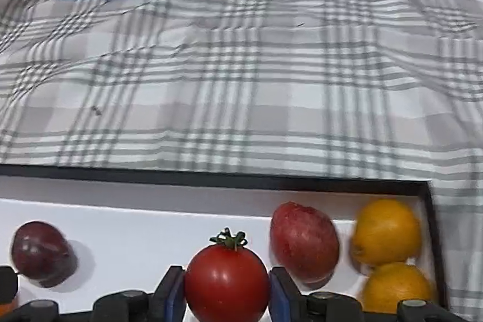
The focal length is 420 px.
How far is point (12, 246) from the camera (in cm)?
23.4
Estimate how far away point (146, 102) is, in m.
0.327
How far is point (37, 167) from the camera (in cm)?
25.5
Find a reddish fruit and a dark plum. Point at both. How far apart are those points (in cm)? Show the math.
Reddish fruit: at (302, 232), depth ≈ 21.8 cm
Dark plum: at (42, 255), depth ≈ 23.0 cm
Gap across the image ≈ 15.2 cm
Depth gap = 23.0 - 21.8 = 1.2 cm
Straight-line distance = √(gap across the image² + depth gap²) = √(15.2² + 1.2²) = 15.2 cm
